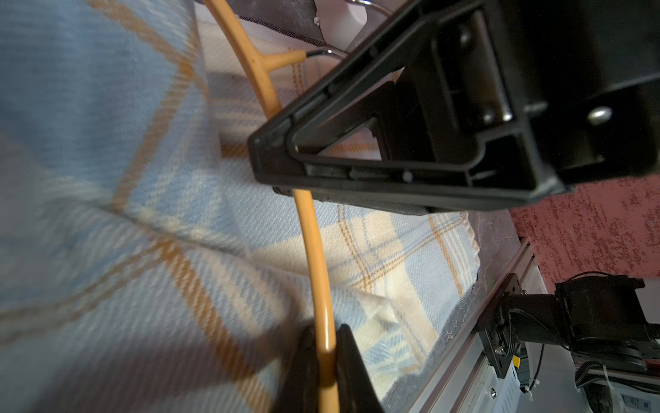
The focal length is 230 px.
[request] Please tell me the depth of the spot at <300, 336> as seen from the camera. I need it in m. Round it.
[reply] 0.10m
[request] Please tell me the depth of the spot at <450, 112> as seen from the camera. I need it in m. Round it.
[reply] 0.07m
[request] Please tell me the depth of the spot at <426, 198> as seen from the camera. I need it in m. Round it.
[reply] 0.07m
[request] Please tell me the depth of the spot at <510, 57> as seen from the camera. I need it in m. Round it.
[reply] 0.06m
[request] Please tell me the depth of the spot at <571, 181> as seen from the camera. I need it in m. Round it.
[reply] 0.06m
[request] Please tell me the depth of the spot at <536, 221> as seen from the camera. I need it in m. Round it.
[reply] 0.57m
